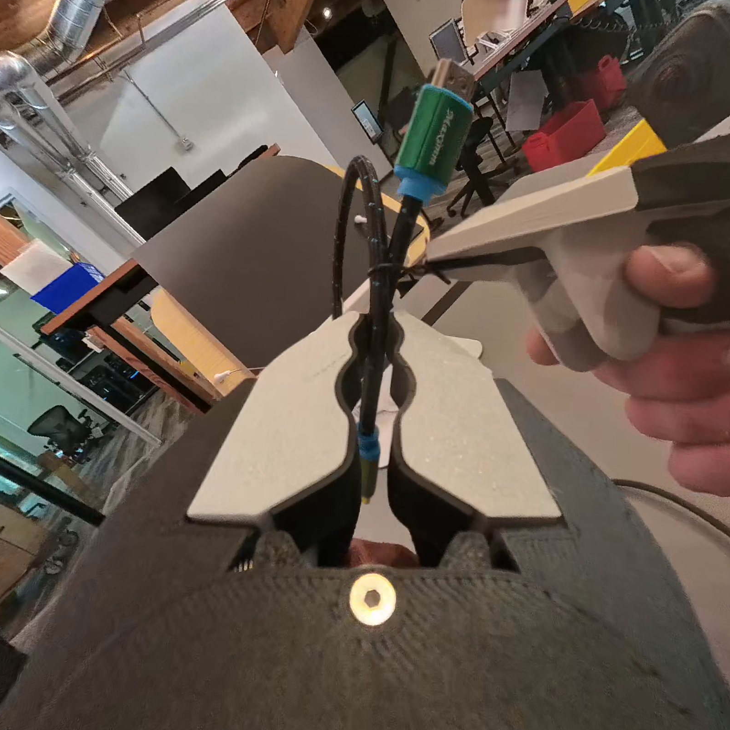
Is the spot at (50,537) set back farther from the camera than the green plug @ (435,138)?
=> yes
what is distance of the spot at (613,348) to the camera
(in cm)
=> 11.4 cm
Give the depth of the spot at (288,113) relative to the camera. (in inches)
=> 170.5 in
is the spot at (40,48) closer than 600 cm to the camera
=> yes
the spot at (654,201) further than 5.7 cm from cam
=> yes
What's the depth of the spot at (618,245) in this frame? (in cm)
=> 11.3 cm
